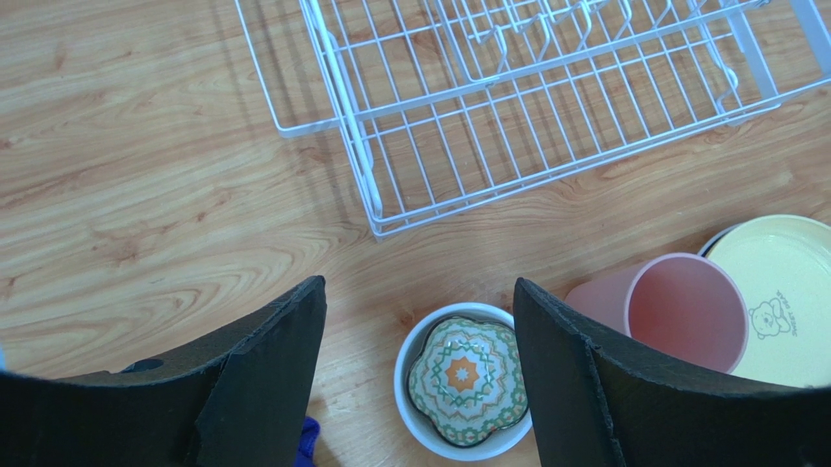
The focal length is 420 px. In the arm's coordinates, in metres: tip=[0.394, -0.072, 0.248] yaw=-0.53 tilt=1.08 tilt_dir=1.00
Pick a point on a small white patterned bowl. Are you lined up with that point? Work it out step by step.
Small white patterned bowl: pixel (466, 381)
Spot straight below the gripper: (400, 311)
Offset right in the picture ≈ 0.057 m
Offset up in the picture ≈ -0.060 m
Picture right, in the arm's axes = (cos(yaw), sin(yaw)) = (cos(-0.53), sin(-0.53)) = (0.863, -0.506)
Picture up, in the arm's axes = (-sin(yaw), cos(yaw)) = (0.506, 0.863)
Move = offset right · picture right + offset up · picture up = 0.057 · (0.863, -0.506) + (-0.060) · (0.506, 0.863) = (0.019, -0.081) m
Goal = tip + move = (0.394, -0.072) + (0.019, -0.081) = (0.413, -0.153) m
Length of the move = √(0.019² + (-0.081)²) = 0.083 m
Lined up (within 0.02 m)? 0.083 ≥ 0.02, so no
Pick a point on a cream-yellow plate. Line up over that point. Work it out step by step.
Cream-yellow plate: pixel (780, 292)
Spot straight below the gripper: (400, 311)
Offset right in the picture ≈ 0.368 m
Offset up in the picture ≈ 0.020 m
Picture right, in the arm's axes = (cos(yaw), sin(yaw)) = (cos(-0.53), sin(-0.53)) = (0.863, -0.506)
Picture up, in the arm's axes = (-sin(yaw), cos(yaw)) = (0.506, 0.863)
Move = offset right · picture right + offset up · picture up = 0.368 · (0.863, -0.506) + 0.020 · (0.506, 0.863) = (0.328, -0.169) m
Goal = tip + move = (0.394, -0.072) + (0.328, -0.169) = (0.722, -0.241) m
Length of the move = √(0.328² + (-0.169)²) = 0.369 m
Lined up before the move (within 0.02 m)? 0.369 ≥ 0.02, so no
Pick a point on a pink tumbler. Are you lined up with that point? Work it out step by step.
Pink tumbler: pixel (683, 311)
Spot straight below the gripper: (400, 311)
Offset right in the picture ≈ 0.209 m
Offset up in the picture ≈ -0.001 m
Picture right, in the arm's axes = (cos(yaw), sin(yaw)) = (cos(-0.53), sin(-0.53)) = (0.863, -0.506)
Picture up, in the arm's axes = (-sin(yaw), cos(yaw)) = (0.506, 0.863)
Move = offset right · picture right + offset up · picture up = 0.209 · (0.863, -0.506) + (-0.001) · (0.506, 0.863) = (0.180, -0.107) m
Goal = tip + move = (0.394, -0.072) + (0.180, -0.107) = (0.574, -0.179) m
Length of the move = √(0.180² + (-0.107)²) = 0.209 m
Lined up (within 0.02 m)? 0.209 ≥ 0.02, so no
